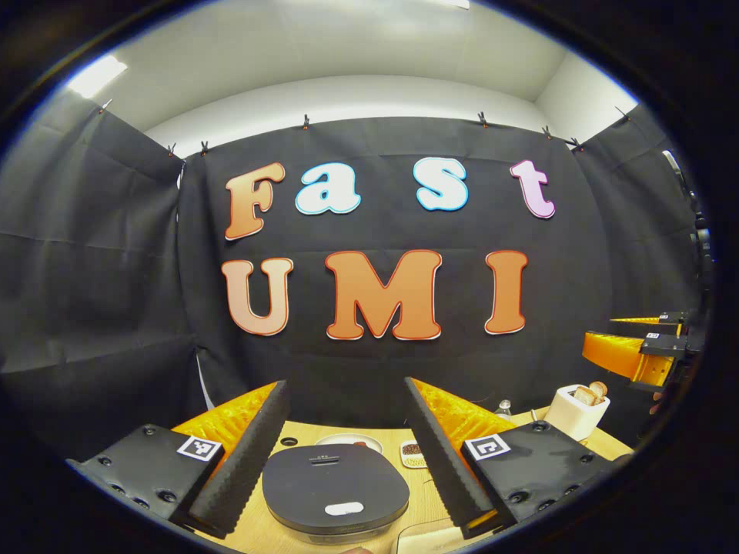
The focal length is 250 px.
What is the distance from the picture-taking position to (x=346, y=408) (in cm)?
76.1

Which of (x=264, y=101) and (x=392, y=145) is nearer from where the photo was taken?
(x=392, y=145)

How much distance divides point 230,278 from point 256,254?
0.539 feet

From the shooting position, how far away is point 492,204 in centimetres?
74.0

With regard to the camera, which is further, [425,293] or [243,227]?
[243,227]

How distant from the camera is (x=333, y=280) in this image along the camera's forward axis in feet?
2.580

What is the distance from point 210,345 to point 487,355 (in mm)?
1109

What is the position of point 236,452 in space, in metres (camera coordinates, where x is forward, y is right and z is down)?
(0.059, -0.047, 0.075)

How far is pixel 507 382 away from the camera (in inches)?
27.23

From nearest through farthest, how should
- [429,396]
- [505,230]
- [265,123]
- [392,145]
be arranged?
[429,396] < [505,230] < [392,145] < [265,123]

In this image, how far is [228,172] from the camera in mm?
895

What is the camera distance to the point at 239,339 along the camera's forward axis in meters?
0.865

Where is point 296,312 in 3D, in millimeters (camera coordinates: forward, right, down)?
(803, -246, 139)

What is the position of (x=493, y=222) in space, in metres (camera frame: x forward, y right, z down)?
(0.734, 0.418, -0.204)

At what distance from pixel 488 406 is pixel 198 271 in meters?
1.315

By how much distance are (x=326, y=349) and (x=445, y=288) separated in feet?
1.474

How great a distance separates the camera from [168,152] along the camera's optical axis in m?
0.767

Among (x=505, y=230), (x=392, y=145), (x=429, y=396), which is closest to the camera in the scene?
(x=429, y=396)

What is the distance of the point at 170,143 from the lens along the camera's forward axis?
932 millimetres

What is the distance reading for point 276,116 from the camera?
3.138 ft

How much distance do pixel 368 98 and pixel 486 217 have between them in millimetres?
929

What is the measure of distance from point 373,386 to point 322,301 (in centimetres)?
37.3
